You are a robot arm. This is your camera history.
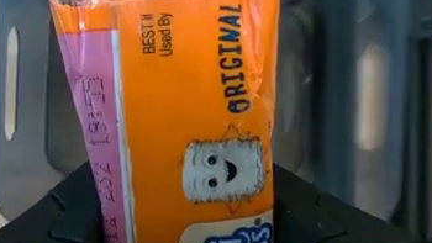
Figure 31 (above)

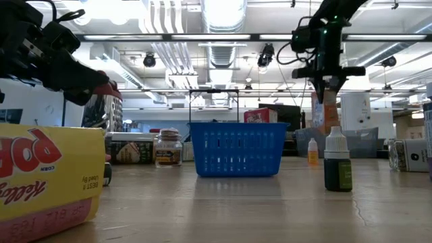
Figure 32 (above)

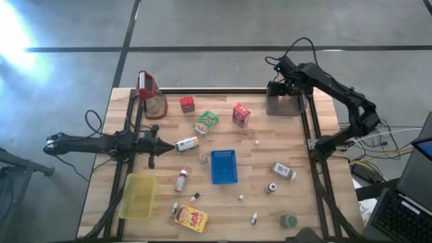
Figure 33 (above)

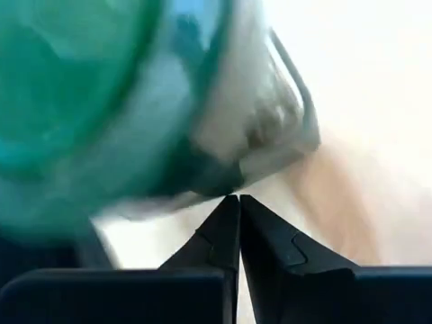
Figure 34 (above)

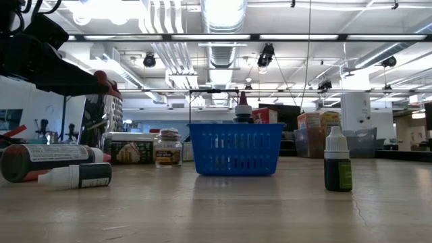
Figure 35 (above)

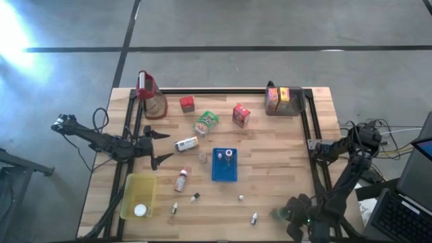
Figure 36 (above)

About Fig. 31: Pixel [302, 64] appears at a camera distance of 0.29 metres.
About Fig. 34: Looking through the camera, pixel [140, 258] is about 0.15 metres away.
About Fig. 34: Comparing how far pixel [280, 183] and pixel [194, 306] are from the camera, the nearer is pixel [194, 306].
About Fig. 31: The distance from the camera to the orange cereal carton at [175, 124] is 0.07 metres.
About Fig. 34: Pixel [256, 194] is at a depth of 0.13 metres.
